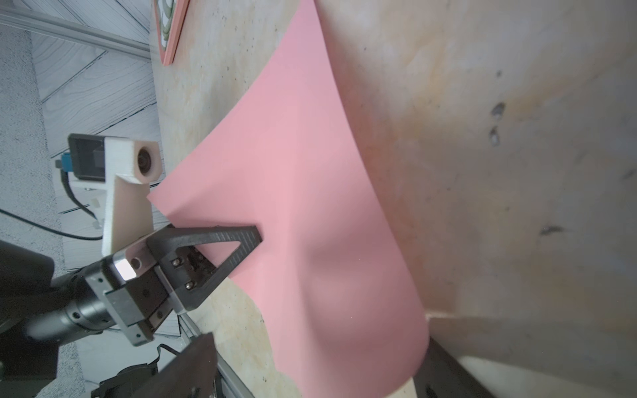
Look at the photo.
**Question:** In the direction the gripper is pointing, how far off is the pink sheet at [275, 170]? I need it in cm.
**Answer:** 8.9

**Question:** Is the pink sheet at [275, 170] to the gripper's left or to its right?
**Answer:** left

